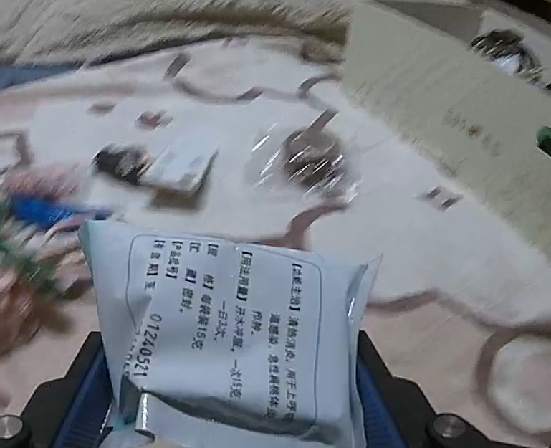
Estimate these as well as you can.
Q: dist the pale blue printed sachet seen at (228,310) to the spot at pixel (501,100)?
A: It comes to 31.4 cm.
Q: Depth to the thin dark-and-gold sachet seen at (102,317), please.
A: I can't answer that: there isn't a thin dark-and-gold sachet in the photo.
Q: how far between the spot at pixel (537,11) and the spot at pixel (30,328)
A: I'd say 152.0 cm.
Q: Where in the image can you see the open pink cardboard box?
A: I can't see the open pink cardboard box here.
